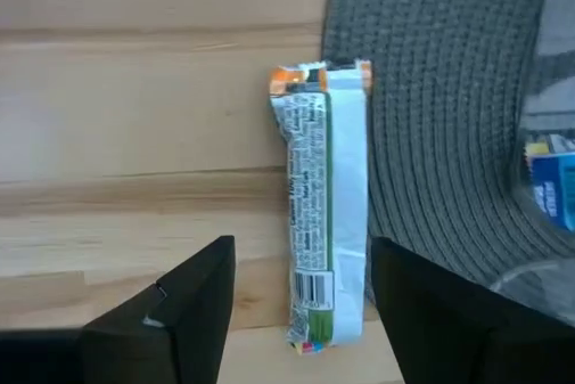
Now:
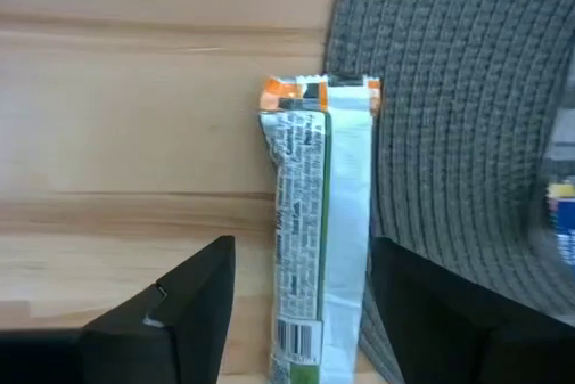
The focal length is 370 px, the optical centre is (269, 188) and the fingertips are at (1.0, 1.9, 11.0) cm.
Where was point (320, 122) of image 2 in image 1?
[321, 101]
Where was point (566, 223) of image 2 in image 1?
[540, 177]
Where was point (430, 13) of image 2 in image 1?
[411, 1]
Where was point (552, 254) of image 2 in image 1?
[531, 205]
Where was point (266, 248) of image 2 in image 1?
[282, 213]
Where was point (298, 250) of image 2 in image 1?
[309, 211]
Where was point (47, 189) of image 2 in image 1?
[93, 174]
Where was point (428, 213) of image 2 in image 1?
[421, 176]
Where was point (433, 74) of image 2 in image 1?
[417, 54]
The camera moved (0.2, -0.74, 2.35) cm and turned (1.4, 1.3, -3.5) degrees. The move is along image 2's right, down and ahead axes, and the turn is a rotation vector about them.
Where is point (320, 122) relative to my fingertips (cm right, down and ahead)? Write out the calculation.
In image 1: (321, 101)
Lens distortion: small
With the camera's turn undone = (321, 101) rotated by (-1.4, -1.3, 3.5) degrees = (317, 114)
Shift in y = 114 − 122 = -8 px, too small to triangulate
Depth ≈ 11.2 cm
Right of the camera = (x − centre x) × depth / focal length = (320 − 269) × 11.2 / 370 = 1.5 cm
Down from the camera = (y − centre y) × depth / focal length = (122 − 188) × 11.2 / 370 = -2.0 cm
From the fingertips = (right, down, depth) − fingertips = (1.5, -2.0, 11.2) − (1.0, 1.9, 11.0) = (0.5, -3.9, 0.2) cm
Between the fingers? no
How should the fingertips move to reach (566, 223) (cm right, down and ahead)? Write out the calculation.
In image 1: (540, 177)
Lens distortion: small
With the camera's turn undone = (540, 177) rotated by (-1.4, -1.3, 3.5) degrees = (527, 202)
Shift in x = 527 − 566 = -39 px
Pixels from centre = 527 − 269 = 258 px
Depth = (focal length × move right − pixels from centre × move ahead) / shift = (370 × 0.2 − 258 × 2.35) / (-39) = (74 − 606.3) / (-39) = -532.3 / (-39) = 13.6 cm
Right of the camera ≈ 11.1 cm
Down from the camera ≈ 1.3 cm
From the fingertips = (right, down, depth) − fingertips = (11.1, 1.3, 13.6) − (1.0, 1.9, 11.0) = (10.1, -0.6, 2.6) cm
Between the fingers? no
